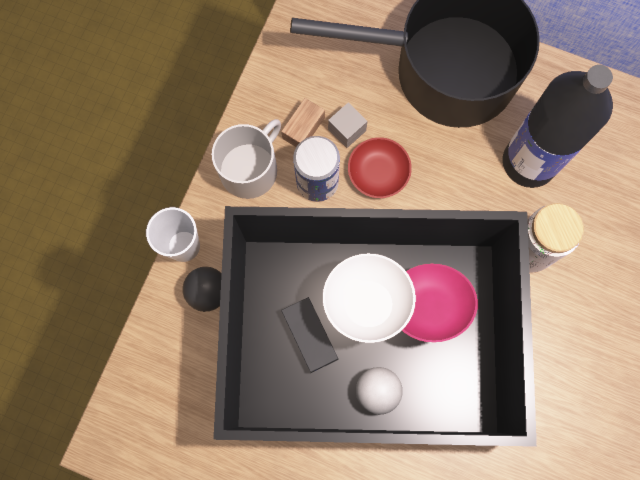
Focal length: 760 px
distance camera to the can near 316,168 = 1.066 m.
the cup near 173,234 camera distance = 1.164 m.
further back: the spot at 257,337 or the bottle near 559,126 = The spot at 257,337.
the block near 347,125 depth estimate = 1.164 m.
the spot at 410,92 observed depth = 1.183 m.
